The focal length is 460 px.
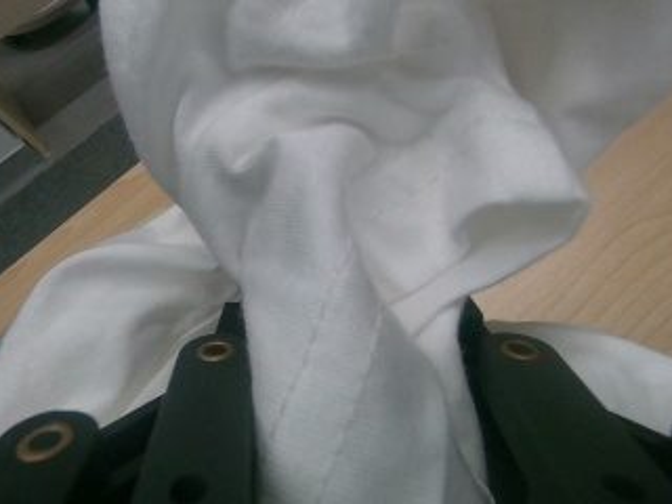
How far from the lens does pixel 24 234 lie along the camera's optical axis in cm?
122.5

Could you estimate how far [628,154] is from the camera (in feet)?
1.083

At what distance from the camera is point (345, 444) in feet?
0.206

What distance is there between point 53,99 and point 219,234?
1.758m

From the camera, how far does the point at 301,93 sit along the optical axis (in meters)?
0.080

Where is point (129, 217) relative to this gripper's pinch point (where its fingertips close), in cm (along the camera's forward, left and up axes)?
(27.6, 18.3, 3.8)

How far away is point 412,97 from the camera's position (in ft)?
0.280

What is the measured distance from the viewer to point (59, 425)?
60 mm

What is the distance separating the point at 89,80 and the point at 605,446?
5.827 ft

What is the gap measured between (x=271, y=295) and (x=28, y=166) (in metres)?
1.596

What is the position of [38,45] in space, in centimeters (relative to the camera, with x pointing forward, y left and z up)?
(162.8, 113.1, 79.0)

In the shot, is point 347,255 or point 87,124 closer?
point 347,255

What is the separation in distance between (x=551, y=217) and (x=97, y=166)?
56.37 inches

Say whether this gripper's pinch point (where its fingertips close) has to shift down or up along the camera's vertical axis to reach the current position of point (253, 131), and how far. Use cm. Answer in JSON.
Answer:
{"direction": "up", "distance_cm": 2.8}

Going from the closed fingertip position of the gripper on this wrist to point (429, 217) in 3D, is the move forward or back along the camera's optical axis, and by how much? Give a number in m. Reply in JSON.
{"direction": "back", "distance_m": 0.027}

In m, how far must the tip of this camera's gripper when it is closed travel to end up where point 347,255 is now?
0.044

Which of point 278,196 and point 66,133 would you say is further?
point 66,133

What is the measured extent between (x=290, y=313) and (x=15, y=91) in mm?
1950

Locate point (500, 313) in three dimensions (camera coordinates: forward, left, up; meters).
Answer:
(0.297, -0.103, -0.039)

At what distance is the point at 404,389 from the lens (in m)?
0.067

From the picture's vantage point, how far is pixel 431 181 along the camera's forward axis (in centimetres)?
8.7

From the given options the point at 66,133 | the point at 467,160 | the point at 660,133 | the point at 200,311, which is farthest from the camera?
the point at 66,133

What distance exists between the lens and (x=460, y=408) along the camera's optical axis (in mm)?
73

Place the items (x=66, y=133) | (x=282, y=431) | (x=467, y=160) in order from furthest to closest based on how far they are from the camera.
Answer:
(x=66, y=133) → (x=467, y=160) → (x=282, y=431)

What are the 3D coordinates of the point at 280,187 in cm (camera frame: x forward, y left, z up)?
(7.6, 0.9, 1.1)

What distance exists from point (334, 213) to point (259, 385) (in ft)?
0.096
